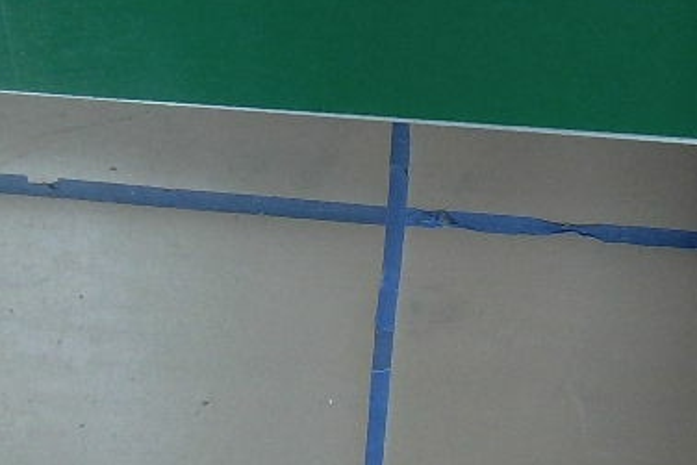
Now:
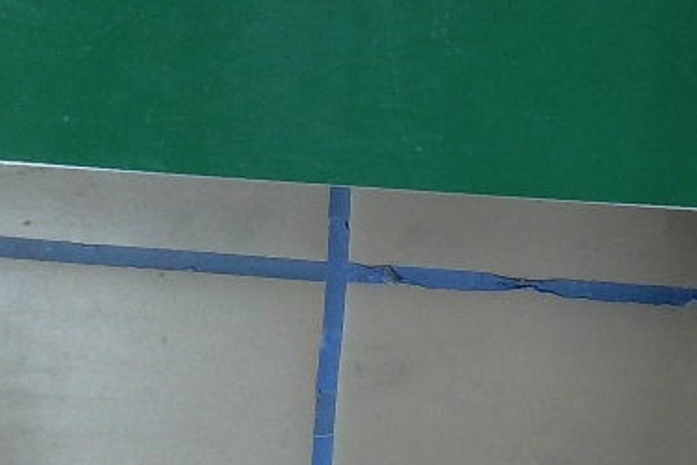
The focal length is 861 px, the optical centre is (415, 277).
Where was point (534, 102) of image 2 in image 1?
[588, 47]
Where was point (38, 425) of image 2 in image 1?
[116, 359]
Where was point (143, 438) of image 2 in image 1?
[214, 372]
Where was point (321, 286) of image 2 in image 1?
[381, 229]
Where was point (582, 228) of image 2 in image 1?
[622, 177]
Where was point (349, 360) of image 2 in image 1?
[406, 299]
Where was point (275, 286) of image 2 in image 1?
[339, 229]
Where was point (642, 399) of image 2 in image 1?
[676, 338]
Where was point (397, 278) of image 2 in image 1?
[452, 222]
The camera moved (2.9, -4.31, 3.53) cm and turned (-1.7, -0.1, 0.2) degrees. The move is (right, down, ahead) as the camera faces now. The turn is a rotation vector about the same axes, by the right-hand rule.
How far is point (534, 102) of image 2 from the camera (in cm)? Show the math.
In image 1: (588, 47)
Lens distortion: small
With the camera's turn undone = (588, 47) rotated by (1.7, 0.1, -0.2) degrees = (590, 19)
Disparity in y = 19 − 102 = -83 px
Pixels from centre = 19 − 277 = -258 px
Depth = (focal length × move down − pixels from centre × move ahead) / disparity = (861 × (-4.31) − (-258) × 3.53) / (-83) = (-3710.91 − (-910.74)) / (-83) = -2800.17 / (-83) = 33.7 cm
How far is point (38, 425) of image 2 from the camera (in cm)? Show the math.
In image 1: (116, 359)
Lens distortion: small
With the camera's turn undone = (116, 359) rotated by (1.7, 0.1, -0.2) degrees = (119, 334)
Disparity in y = 334 − 425 = -91 px
Pixels from centre = 334 − 277 = 57 px
Depth = (focal length × move down − pixels from centre × move ahead) / disparity = (861 × (-4.31) − 57 × 3.53) / (-91) = (-3710.91 − 201.21) / (-91) = -3912.12 / (-91) = 43.0 cm
